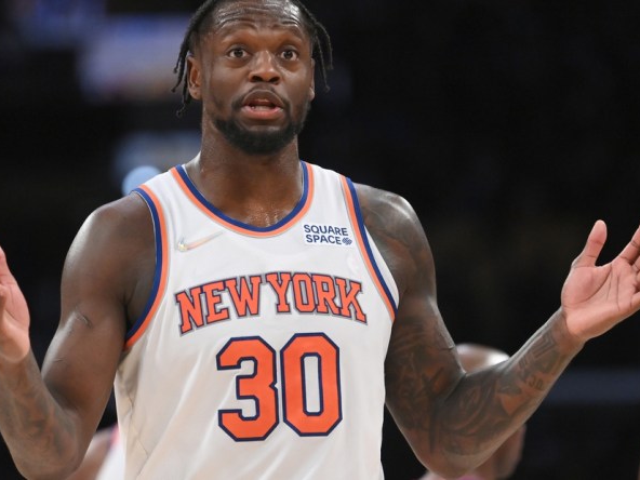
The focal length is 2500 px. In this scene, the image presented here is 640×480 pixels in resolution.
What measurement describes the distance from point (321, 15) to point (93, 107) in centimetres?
390

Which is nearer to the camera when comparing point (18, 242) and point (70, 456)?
point (70, 456)

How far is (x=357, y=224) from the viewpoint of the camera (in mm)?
7007

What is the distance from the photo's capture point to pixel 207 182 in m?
7.02

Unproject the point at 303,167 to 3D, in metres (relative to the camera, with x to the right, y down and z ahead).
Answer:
(-0.05, -0.21, 7.30)

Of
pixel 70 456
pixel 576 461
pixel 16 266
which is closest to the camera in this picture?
pixel 70 456

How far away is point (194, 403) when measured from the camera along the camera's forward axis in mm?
6357

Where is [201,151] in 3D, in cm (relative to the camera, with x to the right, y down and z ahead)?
(-34, -25, 720)

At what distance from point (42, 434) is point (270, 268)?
3.11 feet

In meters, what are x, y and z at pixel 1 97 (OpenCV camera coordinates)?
(-3.65, -1.63, 28.65)

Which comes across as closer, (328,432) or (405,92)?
(328,432)

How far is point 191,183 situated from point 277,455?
1.04 meters

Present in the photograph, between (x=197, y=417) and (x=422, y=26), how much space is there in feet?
65.0

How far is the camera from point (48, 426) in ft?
19.5

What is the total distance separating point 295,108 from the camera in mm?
6797

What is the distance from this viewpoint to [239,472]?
6.27 metres

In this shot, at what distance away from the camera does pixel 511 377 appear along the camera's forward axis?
669 cm

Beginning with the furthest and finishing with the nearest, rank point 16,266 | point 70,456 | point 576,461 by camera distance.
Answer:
point 16,266
point 576,461
point 70,456

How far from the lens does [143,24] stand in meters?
28.1

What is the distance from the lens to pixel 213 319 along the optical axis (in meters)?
6.41

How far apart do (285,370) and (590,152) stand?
55.8ft

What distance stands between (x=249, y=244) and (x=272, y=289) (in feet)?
0.67

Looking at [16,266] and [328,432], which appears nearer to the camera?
[328,432]
